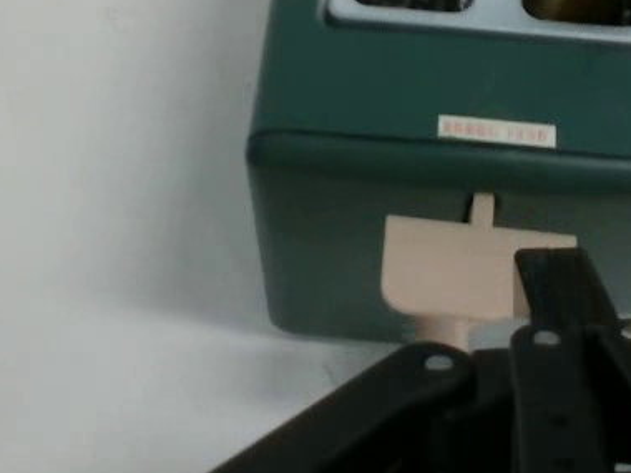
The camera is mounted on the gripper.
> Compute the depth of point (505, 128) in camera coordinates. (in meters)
Around 0.257 meters.
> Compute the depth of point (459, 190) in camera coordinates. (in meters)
Around 0.258 meters.
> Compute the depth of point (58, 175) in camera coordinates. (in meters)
Around 0.444 meters.
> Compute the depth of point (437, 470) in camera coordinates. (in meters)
Around 0.143 meters.
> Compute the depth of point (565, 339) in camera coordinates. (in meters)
Around 0.146 meters.
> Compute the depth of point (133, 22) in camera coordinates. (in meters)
Around 0.478 meters.
